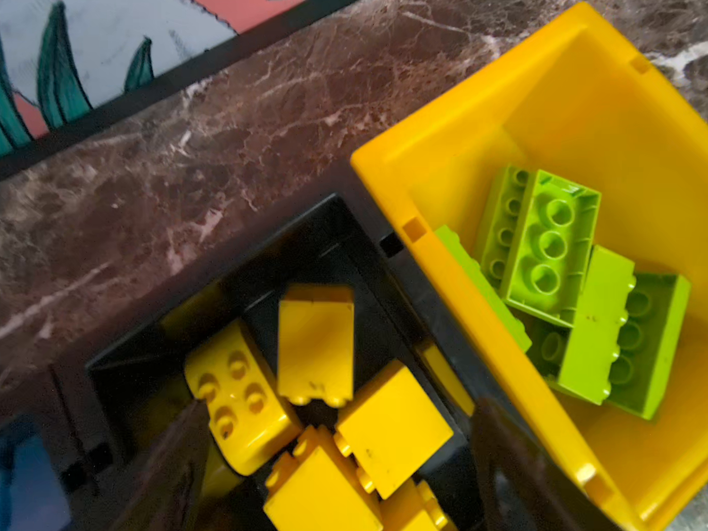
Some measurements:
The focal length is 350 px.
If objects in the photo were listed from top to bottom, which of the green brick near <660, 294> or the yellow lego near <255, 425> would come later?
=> the yellow lego
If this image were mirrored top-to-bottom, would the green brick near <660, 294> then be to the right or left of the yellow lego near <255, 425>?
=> right
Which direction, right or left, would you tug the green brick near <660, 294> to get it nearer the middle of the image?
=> left
